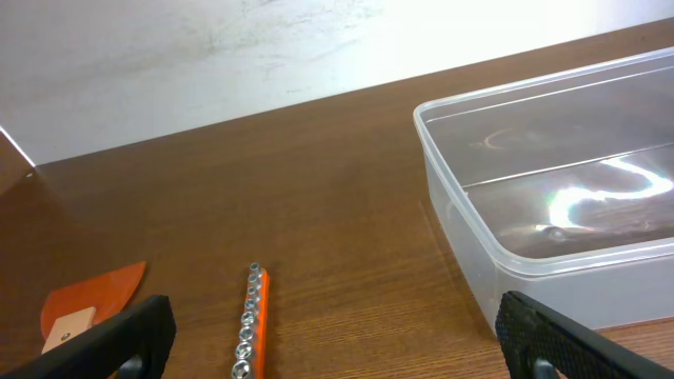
Image up/down needed from the gripper axis for the wooden handle seen at (68, 326) - down
Image up/down needed from the gripper axis for the orange socket rail seen at (254, 320) - down
the orange socket rail seen at (254, 320) forward distance from tips along the tool axis - 0.126 metres
